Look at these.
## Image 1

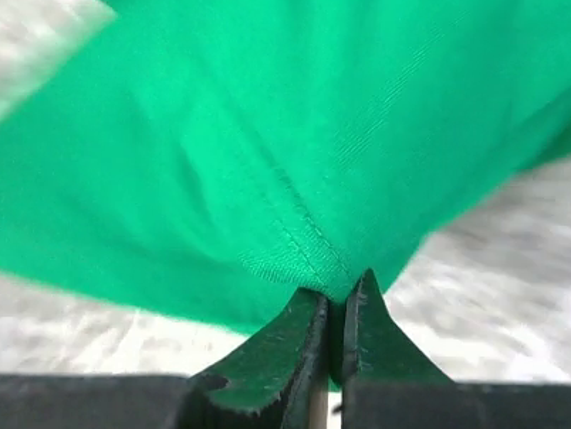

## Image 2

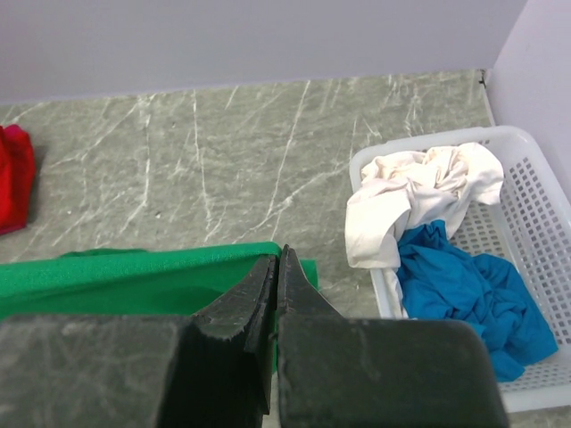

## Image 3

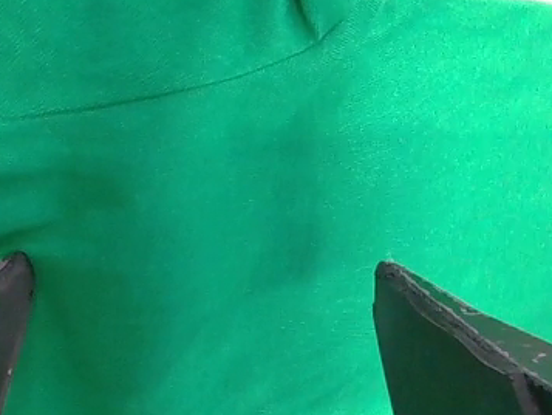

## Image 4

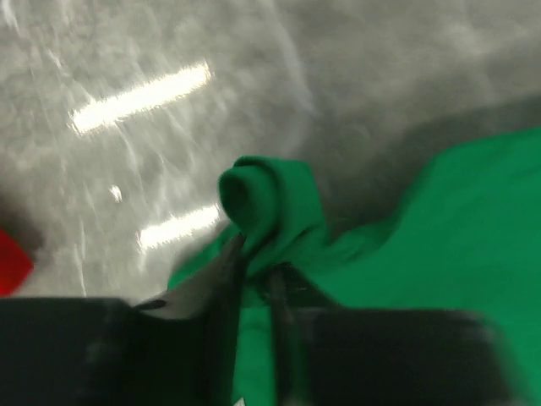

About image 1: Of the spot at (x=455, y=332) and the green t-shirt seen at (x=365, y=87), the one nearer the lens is the green t-shirt seen at (x=365, y=87).
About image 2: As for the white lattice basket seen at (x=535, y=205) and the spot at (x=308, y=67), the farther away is the spot at (x=308, y=67).
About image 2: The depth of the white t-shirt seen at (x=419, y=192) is 46.9 centimeters.
